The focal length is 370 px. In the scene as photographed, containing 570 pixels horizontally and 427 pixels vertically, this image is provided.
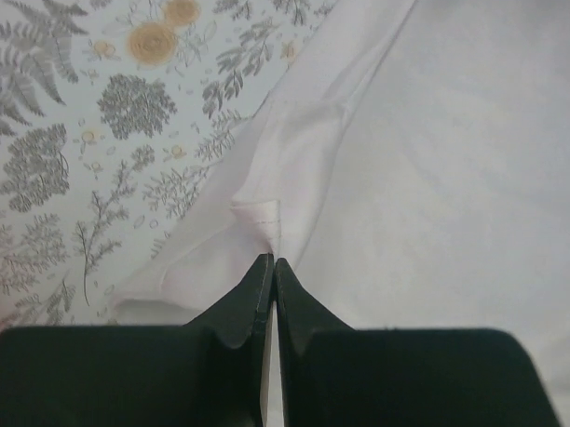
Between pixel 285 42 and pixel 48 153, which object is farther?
pixel 285 42

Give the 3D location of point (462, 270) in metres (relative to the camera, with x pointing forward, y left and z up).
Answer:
(0.297, -0.144, -0.046)

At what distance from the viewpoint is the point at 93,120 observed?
29.2 cm

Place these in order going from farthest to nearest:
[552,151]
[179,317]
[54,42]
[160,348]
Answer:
[552,151] > [54,42] > [179,317] > [160,348]

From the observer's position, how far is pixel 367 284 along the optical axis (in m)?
0.287

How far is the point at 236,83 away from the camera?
0.310 meters

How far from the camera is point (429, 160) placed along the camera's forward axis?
0.313m

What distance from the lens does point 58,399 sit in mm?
29

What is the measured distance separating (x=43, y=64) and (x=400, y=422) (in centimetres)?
36.9

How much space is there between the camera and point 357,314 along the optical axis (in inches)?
11.08

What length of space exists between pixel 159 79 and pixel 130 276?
0.539 ft

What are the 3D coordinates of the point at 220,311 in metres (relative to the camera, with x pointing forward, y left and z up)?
(0.087, 0.016, -0.024)

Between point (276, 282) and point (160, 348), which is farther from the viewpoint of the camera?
point (276, 282)

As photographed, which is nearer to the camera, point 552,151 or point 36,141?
point 36,141

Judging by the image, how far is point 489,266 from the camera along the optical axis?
30.0cm

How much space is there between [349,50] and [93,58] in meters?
0.219

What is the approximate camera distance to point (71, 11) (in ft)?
1.016

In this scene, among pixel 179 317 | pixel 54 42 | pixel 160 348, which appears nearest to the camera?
pixel 160 348

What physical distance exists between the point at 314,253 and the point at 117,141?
0.181 m

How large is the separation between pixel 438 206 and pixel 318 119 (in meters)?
0.123

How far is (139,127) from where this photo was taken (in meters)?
0.295

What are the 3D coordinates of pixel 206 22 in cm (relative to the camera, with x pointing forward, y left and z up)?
(31.9, 6.9, 16.7)

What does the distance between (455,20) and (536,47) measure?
0.080 meters
